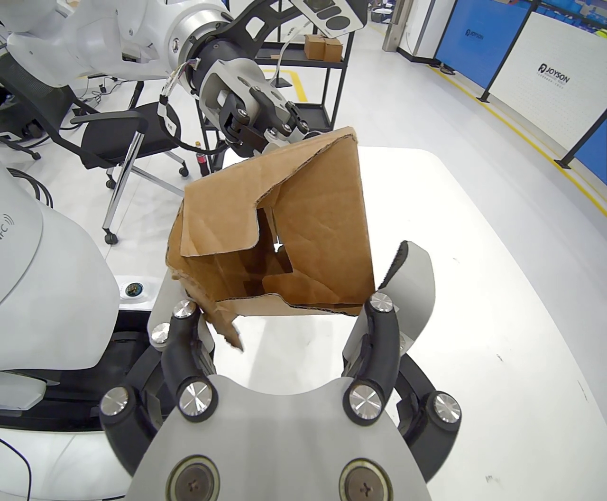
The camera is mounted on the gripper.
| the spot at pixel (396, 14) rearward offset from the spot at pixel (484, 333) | 9 feet. |
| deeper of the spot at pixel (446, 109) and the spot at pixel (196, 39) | The spot at pixel (446, 109). |
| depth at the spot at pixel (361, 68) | 10 feet. |
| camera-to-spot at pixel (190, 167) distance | 5 feet. |
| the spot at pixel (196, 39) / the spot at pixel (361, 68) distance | 12 feet. |
